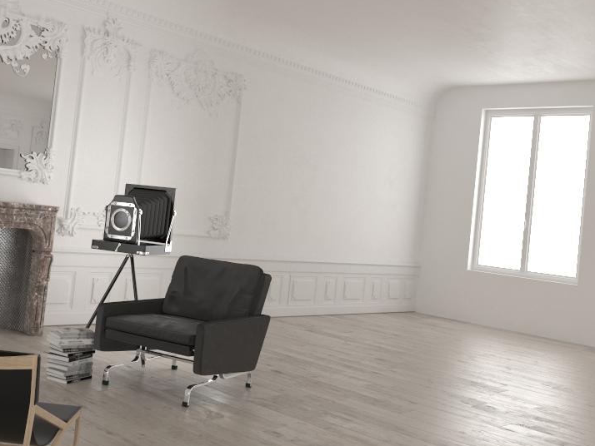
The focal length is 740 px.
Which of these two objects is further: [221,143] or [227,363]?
[221,143]

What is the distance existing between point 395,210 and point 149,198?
6.41 m

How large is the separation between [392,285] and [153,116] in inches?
215

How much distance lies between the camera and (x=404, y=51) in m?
10.2

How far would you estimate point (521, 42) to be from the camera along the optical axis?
917 cm

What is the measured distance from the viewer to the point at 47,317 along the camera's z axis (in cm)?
746

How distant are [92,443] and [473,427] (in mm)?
2781

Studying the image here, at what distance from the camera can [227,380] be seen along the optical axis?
6023 mm

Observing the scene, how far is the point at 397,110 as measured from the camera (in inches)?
467

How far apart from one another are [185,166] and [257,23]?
2.04 metres

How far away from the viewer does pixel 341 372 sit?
272 inches

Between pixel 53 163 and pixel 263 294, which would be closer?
pixel 263 294

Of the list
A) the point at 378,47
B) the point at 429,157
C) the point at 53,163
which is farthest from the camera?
the point at 429,157

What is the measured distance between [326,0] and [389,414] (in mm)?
4675

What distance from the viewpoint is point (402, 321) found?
36.6ft

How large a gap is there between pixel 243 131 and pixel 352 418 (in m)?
4.88

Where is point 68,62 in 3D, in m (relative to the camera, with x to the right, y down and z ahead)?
(-2.36, -1.65, 7.40)

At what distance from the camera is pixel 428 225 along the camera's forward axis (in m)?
12.6

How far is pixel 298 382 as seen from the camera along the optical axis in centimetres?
627

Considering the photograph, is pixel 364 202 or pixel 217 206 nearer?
pixel 217 206

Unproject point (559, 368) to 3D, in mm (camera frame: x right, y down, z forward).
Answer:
(2927, 1622, 8557)

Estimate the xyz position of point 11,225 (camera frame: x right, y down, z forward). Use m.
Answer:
(-2.62, 0.02, 6.60)

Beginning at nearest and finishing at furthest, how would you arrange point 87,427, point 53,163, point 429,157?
point 87,427 < point 53,163 < point 429,157
